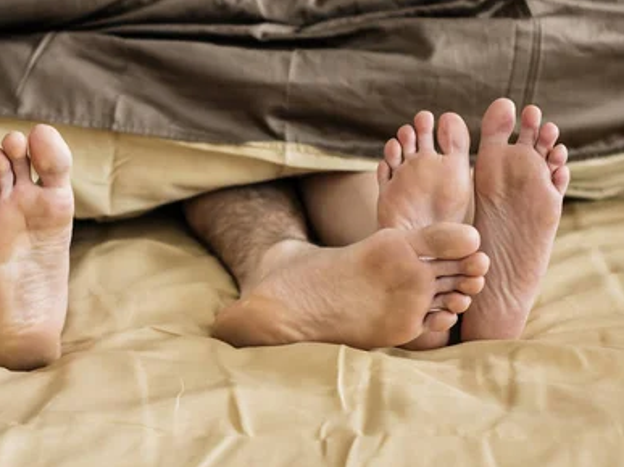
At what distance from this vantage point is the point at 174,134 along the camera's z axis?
3.39ft

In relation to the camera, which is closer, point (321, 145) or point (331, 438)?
point (331, 438)

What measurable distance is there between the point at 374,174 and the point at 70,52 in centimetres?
37

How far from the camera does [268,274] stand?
935 mm

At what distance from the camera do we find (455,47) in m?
1.08

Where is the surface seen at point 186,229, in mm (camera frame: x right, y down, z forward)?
(-155, -5, 1142)

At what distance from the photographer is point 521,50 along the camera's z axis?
1.10 metres

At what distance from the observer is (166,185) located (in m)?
1.06

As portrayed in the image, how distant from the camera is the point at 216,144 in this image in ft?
3.42

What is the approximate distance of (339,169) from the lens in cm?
107

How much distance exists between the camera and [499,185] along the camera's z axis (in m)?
0.90

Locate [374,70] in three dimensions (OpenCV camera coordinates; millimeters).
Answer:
(71, -186, 1071)

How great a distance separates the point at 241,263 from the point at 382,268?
0.78 feet

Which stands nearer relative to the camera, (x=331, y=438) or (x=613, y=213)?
(x=331, y=438)

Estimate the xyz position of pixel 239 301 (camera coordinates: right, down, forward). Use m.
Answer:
(-0.07, 0.07, 0.90)

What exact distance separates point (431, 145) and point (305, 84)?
208 mm

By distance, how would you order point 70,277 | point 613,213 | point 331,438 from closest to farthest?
point 331,438
point 70,277
point 613,213

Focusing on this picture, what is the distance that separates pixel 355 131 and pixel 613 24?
344 mm

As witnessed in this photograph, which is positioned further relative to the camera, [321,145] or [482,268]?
[321,145]

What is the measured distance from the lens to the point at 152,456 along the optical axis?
69 centimetres

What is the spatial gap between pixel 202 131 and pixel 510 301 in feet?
1.27

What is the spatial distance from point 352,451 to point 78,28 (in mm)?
623

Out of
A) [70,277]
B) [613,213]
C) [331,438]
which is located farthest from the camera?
[613,213]
